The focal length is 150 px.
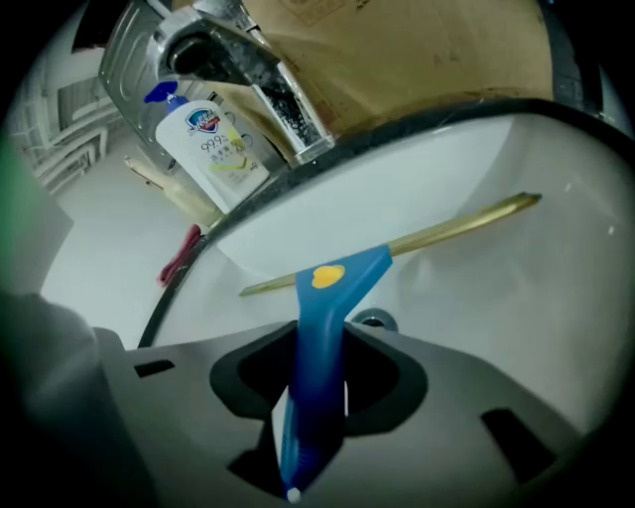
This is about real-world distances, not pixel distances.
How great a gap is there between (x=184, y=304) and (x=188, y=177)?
0.598ft

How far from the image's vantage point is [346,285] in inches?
4.30

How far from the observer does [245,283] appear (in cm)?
22.5

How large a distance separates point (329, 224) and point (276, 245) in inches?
2.80

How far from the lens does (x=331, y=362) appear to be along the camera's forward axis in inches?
3.26

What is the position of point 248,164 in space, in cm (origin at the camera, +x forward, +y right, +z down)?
(16.5, -8.8, -11.0)

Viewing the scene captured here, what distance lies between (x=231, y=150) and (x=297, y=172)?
10.5 centimetres

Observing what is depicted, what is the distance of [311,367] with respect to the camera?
81 mm

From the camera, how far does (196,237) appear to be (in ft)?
0.753

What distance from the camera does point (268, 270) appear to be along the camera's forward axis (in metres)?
0.205

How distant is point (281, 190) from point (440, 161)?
126 millimetres

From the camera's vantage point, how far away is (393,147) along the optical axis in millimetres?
82

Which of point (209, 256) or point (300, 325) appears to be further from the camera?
point (209, 256)

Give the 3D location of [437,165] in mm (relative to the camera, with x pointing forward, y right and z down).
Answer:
(75, 79, -57)

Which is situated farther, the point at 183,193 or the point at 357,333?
the point at 183,193

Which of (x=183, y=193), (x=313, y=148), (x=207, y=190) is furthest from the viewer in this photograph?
(x=183, y=193)

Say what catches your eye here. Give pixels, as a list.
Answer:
- squeegee (336, 283)

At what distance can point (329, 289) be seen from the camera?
0.365 ft
